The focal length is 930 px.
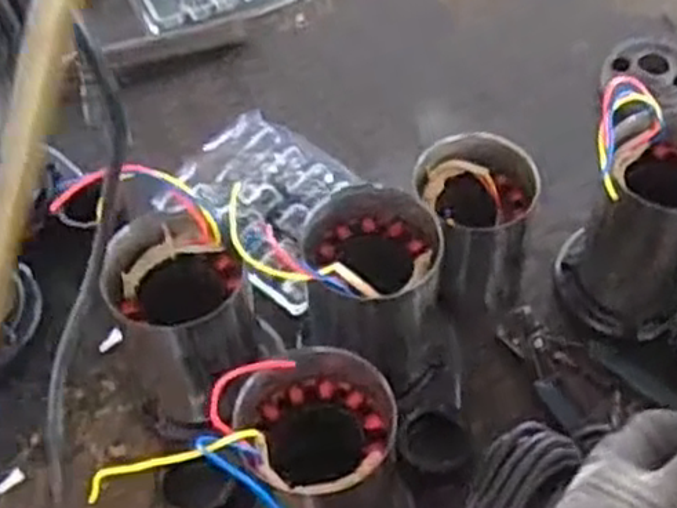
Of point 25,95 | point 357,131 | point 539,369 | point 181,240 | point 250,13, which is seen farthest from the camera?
point 250,13

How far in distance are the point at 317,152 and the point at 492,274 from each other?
0.669ft

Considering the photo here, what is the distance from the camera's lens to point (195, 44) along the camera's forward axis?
0.955 meters

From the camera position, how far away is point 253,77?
0.936 meters

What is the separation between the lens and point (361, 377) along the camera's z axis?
1.890 ft

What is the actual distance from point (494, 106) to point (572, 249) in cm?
21.5

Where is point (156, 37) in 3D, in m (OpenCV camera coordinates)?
(-0.185, -0.219, 0.952)

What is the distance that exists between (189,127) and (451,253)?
348 millimetres

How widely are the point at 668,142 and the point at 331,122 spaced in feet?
1.071

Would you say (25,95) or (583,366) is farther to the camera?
(583,366)

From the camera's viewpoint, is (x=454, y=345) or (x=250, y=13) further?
(x=250, y=13)

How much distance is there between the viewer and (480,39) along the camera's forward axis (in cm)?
98.8

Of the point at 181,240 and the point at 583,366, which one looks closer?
the point at 181,240

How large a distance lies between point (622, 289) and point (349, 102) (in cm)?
33.4

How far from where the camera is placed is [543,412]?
714 mm

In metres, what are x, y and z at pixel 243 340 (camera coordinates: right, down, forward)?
(-0.067, 0.061, 0.664)

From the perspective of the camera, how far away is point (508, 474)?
2.065ft

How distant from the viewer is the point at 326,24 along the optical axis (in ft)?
3.233

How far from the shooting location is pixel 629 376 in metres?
0.718

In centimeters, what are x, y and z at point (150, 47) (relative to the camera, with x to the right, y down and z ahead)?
(-18.8, -20.7, 94.2)

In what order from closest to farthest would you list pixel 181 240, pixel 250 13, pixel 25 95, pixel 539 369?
1. pixel 25 95
2. pixel 181 240
3. pixel 539 369
4. pixel 250 13

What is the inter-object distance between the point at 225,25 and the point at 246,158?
8.24 inches

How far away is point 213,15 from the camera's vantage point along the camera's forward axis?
3.206ft
